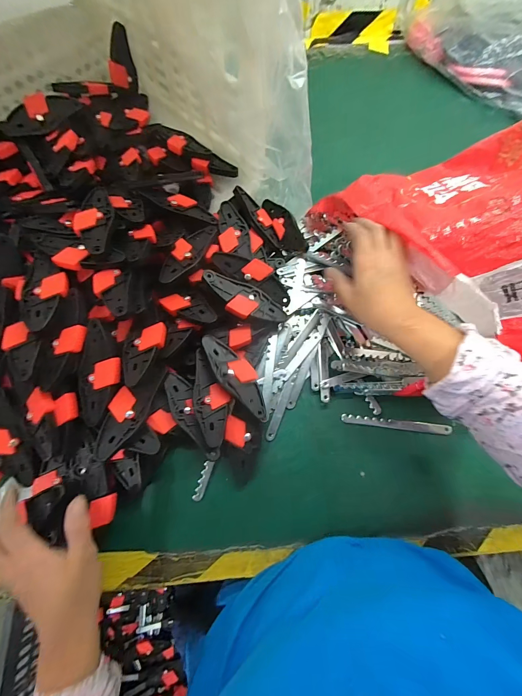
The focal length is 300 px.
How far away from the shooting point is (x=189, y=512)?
37.2 centimetres

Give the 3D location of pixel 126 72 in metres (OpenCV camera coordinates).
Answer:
(-0.229, -0.469, 0.504)

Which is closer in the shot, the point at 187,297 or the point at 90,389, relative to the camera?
the point at 90,389

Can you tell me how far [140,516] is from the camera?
366mm

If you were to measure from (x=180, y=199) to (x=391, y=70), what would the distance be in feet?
2.00

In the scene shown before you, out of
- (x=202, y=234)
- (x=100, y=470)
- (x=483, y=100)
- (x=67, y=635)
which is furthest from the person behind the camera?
(x=483, y=100)

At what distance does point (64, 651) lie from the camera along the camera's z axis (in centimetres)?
26.9

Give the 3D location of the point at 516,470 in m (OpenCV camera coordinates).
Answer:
(0.246, 0.117, 0.285)

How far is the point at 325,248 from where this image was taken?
18.64 inches

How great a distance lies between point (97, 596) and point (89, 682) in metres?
0.06

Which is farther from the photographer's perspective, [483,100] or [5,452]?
[483,100]

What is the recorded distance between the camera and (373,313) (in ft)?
1.14

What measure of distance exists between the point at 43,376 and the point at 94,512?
17.1cm

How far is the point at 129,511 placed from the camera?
0.36 m

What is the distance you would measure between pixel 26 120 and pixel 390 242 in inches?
22.72

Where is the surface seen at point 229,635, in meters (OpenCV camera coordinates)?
(-0.031, 0.288, 0.298)

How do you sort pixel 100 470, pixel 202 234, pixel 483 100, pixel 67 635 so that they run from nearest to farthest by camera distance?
pixel 67 635
pixel 100 470
pixel 202 234
pixel 483 100

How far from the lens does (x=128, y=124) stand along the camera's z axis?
0.51 meters

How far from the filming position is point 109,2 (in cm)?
44.1

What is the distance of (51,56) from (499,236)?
73.3 centimetres

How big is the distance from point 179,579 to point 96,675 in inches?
3.86

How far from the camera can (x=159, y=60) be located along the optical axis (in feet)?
1.51

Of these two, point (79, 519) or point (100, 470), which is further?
point (100, 470)
